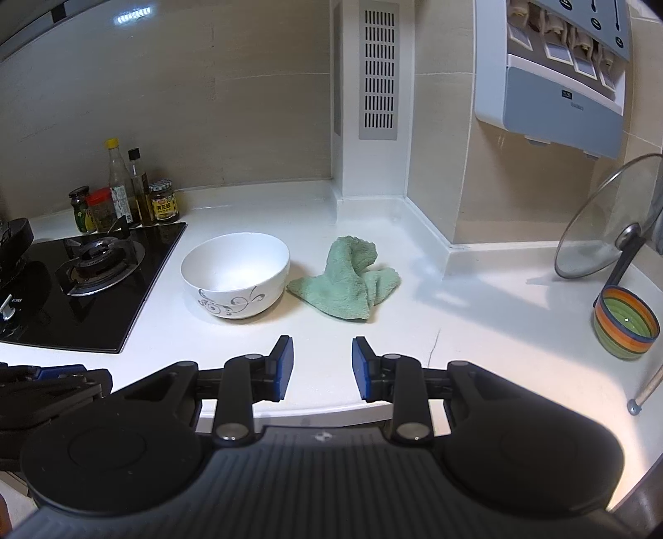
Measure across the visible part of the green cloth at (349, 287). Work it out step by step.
True span ≈ 9.2 cm
Edges: (326, 262), (370, 310)
Apparent span = √((370 − 326)² + (310 − 262)²) = 65 px
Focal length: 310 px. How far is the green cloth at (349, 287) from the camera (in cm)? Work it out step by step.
Depth = focal length × true span ÷ apparent span = 310 × 9.2 ÷ 65 = 43.9 cm
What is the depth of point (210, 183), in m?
0.737
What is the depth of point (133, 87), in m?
0.563
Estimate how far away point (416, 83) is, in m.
0.515
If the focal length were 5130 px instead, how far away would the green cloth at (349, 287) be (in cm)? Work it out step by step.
Depth = focal length × true span ÷ apparent span = 5130 × 9.2 ÷ 65 = 726.1 cm
